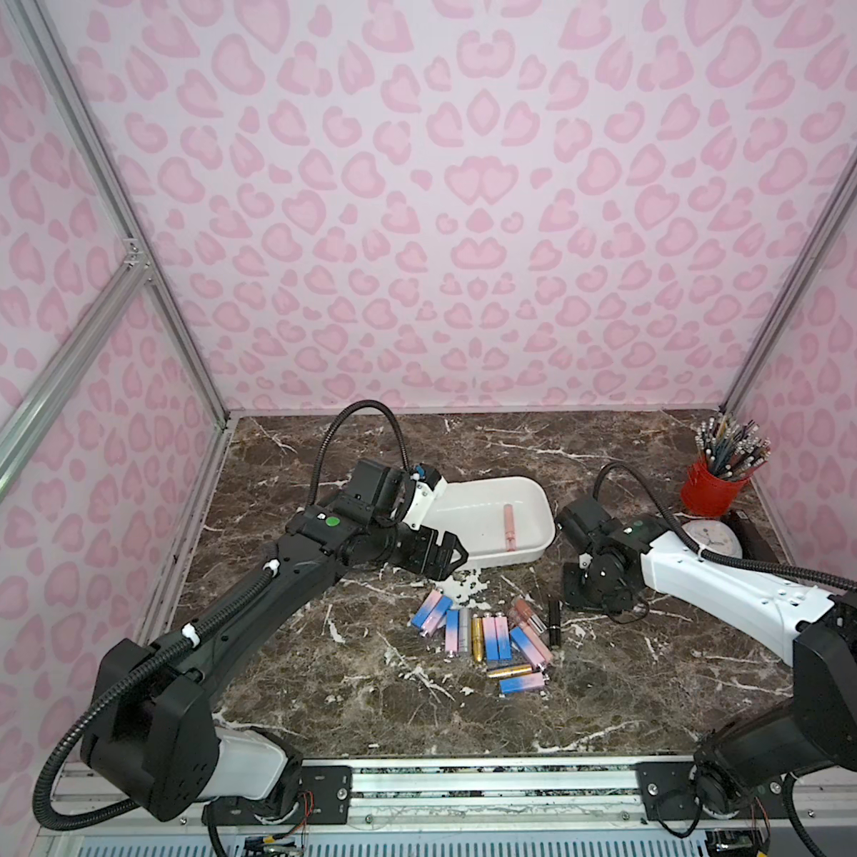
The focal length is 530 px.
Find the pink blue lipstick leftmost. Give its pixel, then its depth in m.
(435, 605), 0.920 m
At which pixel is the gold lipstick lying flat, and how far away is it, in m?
(498, 673), 0.855 m
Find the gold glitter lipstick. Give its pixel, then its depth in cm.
(477, 620), 90.9 cm
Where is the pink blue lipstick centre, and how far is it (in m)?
(496, 633), 0.886 m
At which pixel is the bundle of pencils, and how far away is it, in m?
(737, 446), 0.924 m
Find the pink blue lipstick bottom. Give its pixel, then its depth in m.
(530, 682), 0.838 m
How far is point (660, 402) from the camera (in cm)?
127.6
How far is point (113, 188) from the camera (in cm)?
85.6
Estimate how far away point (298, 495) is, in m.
1.095
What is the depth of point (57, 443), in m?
0.792
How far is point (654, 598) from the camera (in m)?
0.939
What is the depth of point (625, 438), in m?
1.192
